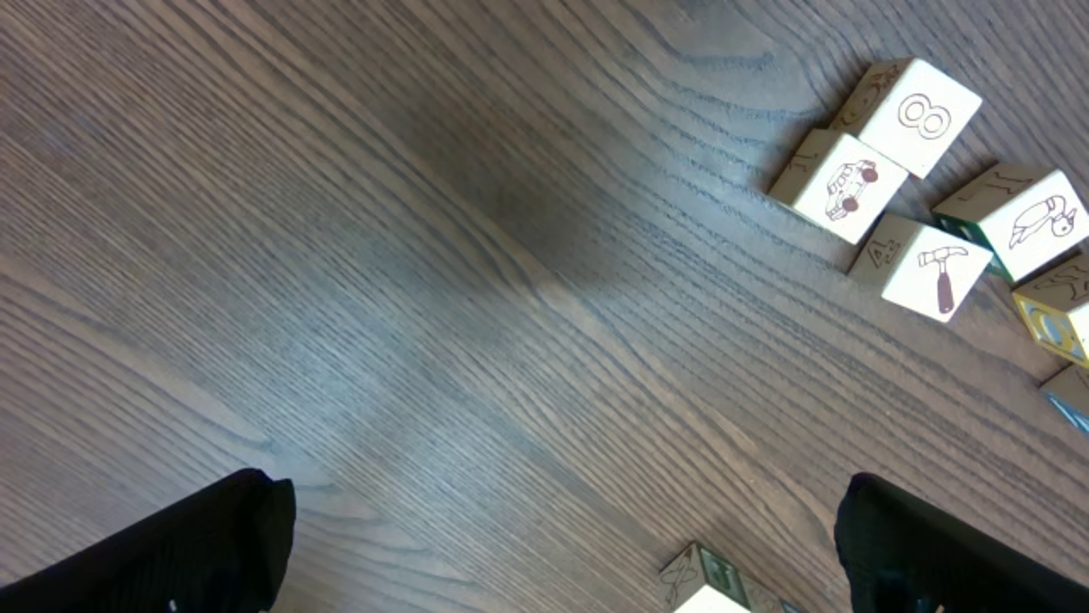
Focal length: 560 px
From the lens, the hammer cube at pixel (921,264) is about 20.7 cm away.
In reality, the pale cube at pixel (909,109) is 3.8 cm wide.
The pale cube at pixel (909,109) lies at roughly 18.8 cm from the camera.
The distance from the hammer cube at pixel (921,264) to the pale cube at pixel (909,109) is 5.8 cm.
